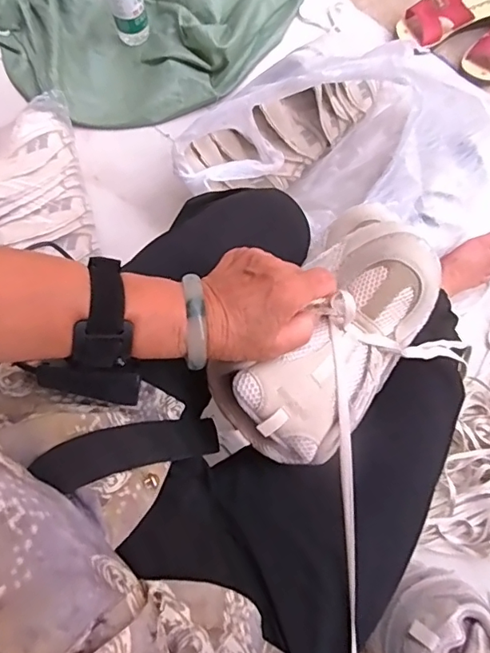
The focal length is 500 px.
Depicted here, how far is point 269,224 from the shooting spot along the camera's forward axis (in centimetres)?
46.9

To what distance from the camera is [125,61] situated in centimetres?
93.9

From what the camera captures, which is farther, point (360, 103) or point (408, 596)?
point (360, 103)

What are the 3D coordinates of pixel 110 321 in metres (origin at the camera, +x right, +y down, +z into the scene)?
(-0.083, -0.004, 0.302)

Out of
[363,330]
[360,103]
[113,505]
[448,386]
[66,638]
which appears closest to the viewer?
[66,638]

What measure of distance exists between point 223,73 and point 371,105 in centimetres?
28.1

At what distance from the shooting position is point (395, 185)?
58.2cm

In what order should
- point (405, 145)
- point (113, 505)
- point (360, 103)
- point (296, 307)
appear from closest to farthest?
point (113, 505) → point (296, 307) → point (405, 145) → point (360, 103)

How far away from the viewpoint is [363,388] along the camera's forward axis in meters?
0.387

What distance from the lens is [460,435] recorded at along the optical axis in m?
0.801

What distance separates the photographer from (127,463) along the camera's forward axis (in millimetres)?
319

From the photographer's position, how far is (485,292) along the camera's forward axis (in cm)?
85.7

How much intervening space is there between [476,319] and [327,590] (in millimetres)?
605

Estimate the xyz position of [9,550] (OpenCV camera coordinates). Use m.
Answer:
(-0.093, 0.087, 0.199)

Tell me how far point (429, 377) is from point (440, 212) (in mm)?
324

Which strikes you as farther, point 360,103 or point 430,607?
point 360,103

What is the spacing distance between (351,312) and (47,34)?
861 mm

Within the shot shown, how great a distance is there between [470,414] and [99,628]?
73.6 cm

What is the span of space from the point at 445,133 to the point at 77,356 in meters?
0.554

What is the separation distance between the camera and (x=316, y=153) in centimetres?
84.6

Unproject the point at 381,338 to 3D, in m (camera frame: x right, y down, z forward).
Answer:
(0.105, 0.008, 0.394)

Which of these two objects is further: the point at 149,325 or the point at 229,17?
the point at 229,17

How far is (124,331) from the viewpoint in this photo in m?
0.305
